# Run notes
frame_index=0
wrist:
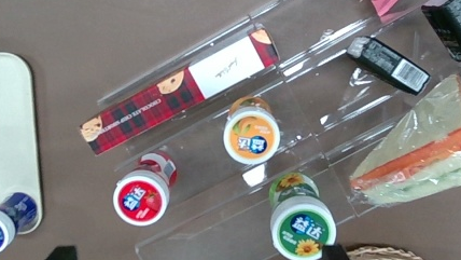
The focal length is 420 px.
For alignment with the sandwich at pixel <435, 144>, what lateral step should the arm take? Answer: Right by 7.0 inches.
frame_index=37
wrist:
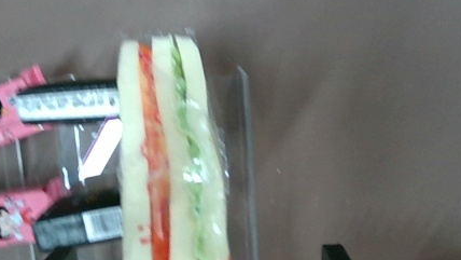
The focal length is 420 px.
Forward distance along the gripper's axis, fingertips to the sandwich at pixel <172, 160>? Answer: 2.4 inches.
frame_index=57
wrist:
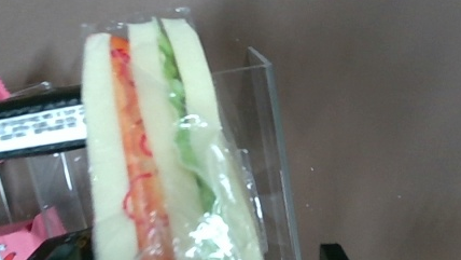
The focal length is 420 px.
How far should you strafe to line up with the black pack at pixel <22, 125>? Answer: Left by 3.7 inches.
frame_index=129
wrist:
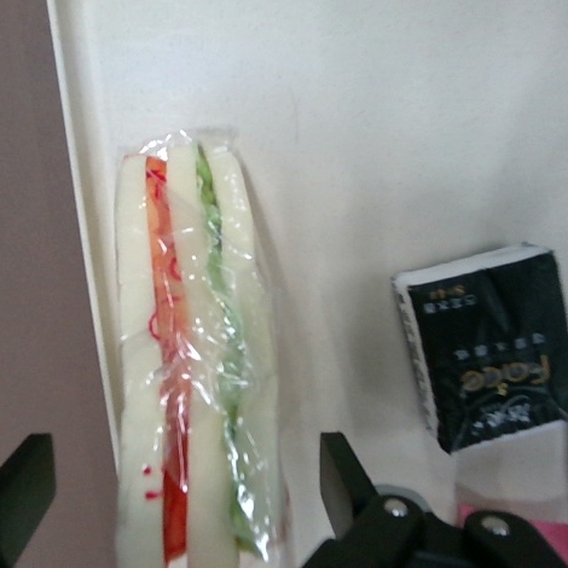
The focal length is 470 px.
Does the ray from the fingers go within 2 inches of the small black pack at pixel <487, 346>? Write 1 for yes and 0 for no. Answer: 0
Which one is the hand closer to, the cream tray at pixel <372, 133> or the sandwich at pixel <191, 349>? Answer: The sandwich.
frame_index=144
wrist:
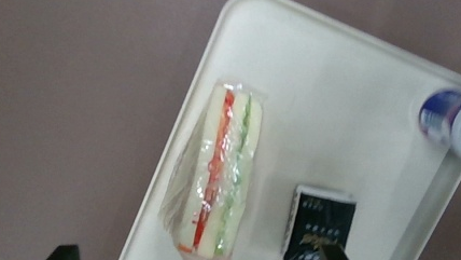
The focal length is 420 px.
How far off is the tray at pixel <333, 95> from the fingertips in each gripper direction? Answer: Right by 4.1 inches / up by 1.3 inches / forward by 9.3 inches.
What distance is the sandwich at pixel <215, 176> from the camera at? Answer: 13.0 inches.
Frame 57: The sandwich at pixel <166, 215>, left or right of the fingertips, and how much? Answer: Left by 0.4 inches.
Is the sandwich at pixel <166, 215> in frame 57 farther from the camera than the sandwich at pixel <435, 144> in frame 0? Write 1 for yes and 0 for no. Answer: 0
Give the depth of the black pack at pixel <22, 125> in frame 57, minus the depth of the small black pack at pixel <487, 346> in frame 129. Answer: 1.5 inches.
